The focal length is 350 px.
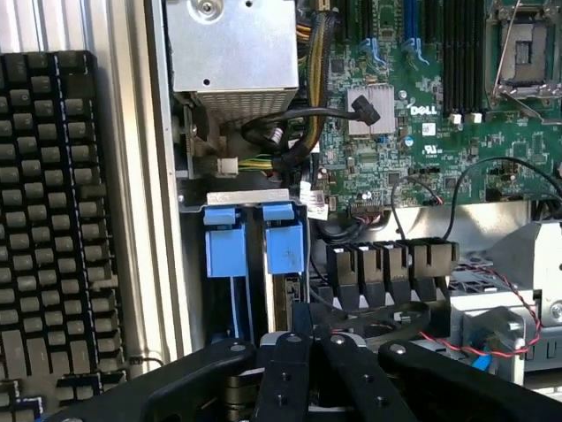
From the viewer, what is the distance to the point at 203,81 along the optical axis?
17.2 centimetres

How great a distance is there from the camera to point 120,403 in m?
0.075

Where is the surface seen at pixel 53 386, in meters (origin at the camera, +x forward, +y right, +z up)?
(0.322, -0.214, -0.165)

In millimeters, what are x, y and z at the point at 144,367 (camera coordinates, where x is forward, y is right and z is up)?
(347, -138, -158)

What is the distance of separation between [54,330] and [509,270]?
0.408 meters

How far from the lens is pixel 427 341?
0.271 metres

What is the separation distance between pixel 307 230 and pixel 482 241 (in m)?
0.268

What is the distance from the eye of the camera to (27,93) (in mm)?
285

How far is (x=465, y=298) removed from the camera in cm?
27.2

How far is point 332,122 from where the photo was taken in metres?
0.328

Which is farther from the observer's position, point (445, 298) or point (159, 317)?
point (159, 317)

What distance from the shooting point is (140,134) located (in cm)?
33.1

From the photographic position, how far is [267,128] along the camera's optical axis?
32.5 cm

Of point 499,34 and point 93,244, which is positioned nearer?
point 93,244

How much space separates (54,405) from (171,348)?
4.62 inches

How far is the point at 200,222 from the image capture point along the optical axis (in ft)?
0.654

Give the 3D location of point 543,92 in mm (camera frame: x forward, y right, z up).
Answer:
(340, 258, 116)

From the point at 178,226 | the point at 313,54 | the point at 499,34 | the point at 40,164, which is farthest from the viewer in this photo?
the point at 499,34

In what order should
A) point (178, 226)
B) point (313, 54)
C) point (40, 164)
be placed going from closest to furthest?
point (178, 226)
point (313, 54)
point (40, 164)

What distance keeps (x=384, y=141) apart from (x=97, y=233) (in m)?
0.274

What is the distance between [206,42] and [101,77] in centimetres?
20.5

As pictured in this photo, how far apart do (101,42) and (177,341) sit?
28.6 cm

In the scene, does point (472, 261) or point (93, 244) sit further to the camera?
point (472, 261)
